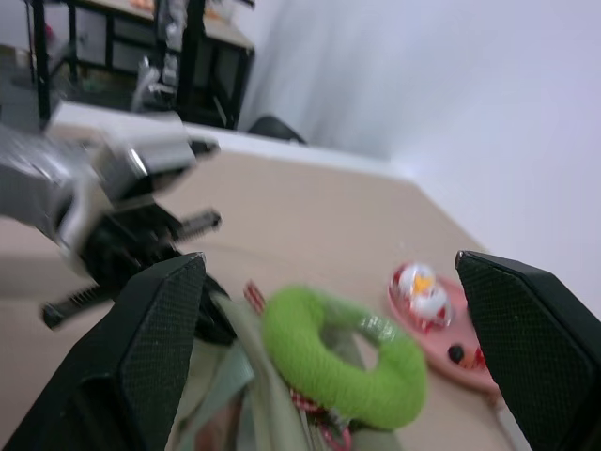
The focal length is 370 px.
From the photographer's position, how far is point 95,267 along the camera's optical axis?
0.229 meters

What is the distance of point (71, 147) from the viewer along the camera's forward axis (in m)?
0.250

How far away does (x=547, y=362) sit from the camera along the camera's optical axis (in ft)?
0.223

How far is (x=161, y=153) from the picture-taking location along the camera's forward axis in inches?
7.74

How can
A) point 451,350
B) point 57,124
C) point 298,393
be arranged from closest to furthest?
point 298,393 → point 451,350 → point 57,124

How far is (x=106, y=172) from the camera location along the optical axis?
201 mm

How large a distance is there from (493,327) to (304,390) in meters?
0.111

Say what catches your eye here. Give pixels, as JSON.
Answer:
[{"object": "green plush keychain", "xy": [343, 355]}]

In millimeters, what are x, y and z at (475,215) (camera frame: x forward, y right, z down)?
(744, 364, -20)

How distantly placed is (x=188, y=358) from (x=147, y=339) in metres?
0.023

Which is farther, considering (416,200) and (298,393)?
(416,200)

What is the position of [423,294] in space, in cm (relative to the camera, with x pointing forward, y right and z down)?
(46.6, 16.1, 8.7)

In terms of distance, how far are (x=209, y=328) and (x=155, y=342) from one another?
15.3 centimetres

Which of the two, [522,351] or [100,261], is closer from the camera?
[522,351]

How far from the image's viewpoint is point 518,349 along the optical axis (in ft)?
0.250

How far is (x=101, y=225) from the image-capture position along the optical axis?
0.734 feet

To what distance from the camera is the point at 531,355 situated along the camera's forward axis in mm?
72

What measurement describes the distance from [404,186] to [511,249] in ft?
0.983
